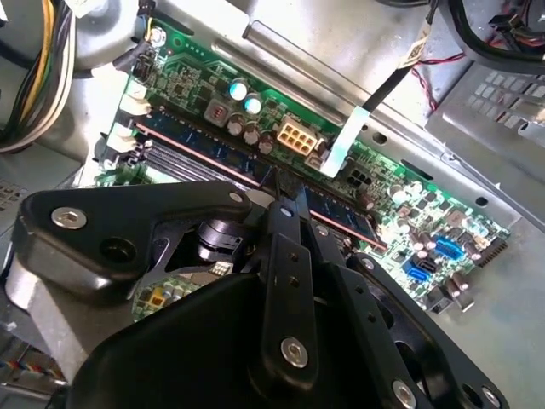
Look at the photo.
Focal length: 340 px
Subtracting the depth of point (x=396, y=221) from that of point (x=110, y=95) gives -3 centimeters.
